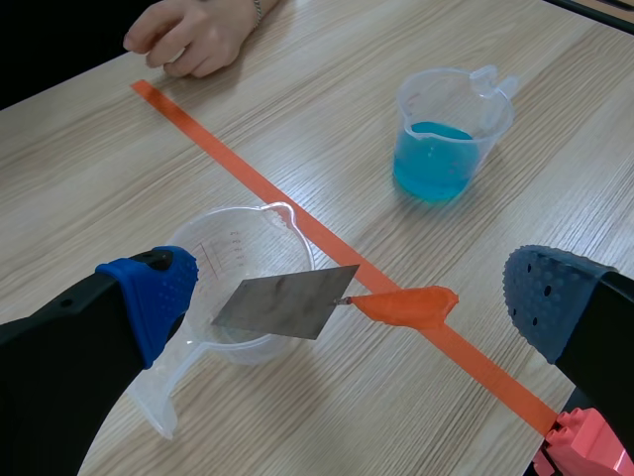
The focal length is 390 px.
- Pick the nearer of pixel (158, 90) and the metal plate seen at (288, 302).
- The metal plate seen at (288, 302) is the nearer one.
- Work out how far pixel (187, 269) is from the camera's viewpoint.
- That's 10.4cm.
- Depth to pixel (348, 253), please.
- 33.8cm, roughly.
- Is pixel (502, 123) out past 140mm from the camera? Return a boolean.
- True
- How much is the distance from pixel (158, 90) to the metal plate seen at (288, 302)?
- The distance is about 35.8cm.
